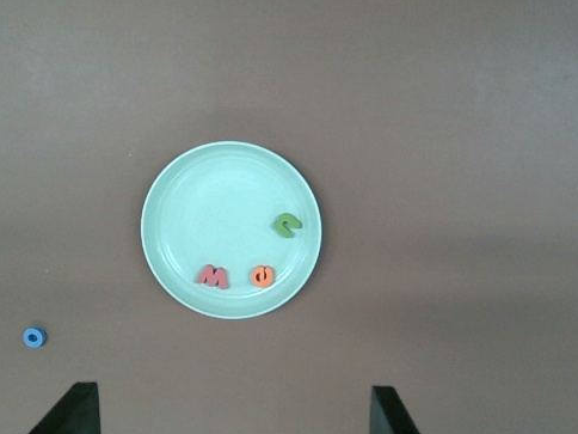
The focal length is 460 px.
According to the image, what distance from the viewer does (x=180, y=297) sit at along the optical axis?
0.517m

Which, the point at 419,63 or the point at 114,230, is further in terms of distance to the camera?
the point at 114,230

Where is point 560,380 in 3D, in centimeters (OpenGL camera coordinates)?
(32.2, -19.5, -55.3)

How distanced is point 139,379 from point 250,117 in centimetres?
34.7

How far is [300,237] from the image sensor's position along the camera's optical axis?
0.518m

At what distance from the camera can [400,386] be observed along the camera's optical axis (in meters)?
0.558

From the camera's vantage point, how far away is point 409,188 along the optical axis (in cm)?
51.8

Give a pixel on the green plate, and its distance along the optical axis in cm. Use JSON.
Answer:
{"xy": [220, 203], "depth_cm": 51.7}

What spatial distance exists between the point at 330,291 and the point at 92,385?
41.0cm

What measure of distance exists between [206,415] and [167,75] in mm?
409

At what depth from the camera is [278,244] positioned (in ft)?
1.720

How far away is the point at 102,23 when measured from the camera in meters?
0.492

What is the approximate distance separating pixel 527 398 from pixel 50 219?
0.606m

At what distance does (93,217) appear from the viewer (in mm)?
528

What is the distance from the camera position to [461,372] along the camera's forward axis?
553 mm

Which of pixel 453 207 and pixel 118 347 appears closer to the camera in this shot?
pixel 453 207

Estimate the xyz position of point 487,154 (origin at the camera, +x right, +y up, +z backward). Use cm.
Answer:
(21.6, 6.7, -51.2)
